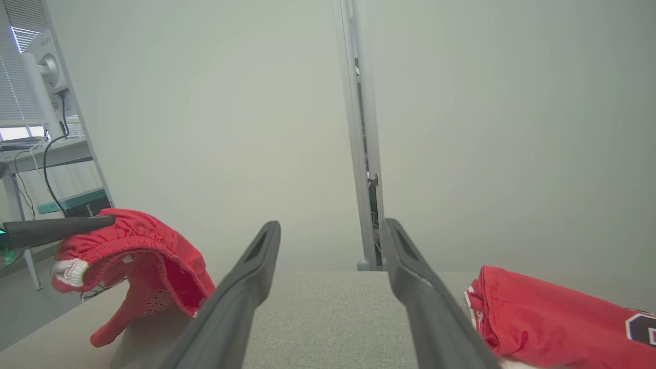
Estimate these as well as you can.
The z-distance from the camera to the spot at pixel [348, 111] is 0.660 metres.
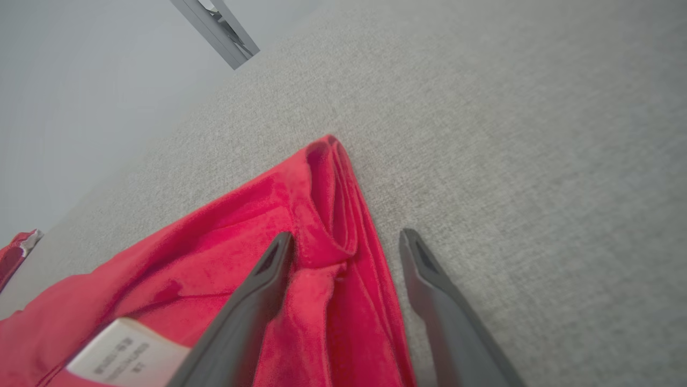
The z-distance from the camera to the spot at pixel [147, 339] is 0.077 metres.
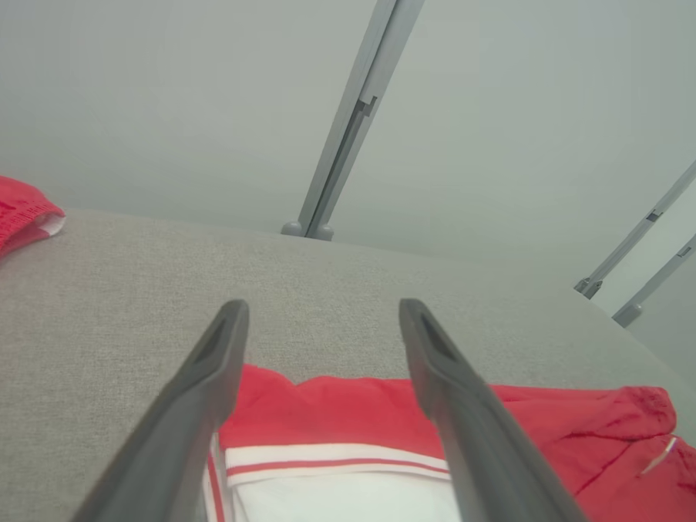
The z-distance from the camera to the spot at pixel [101, 124] is 0.539 metres.
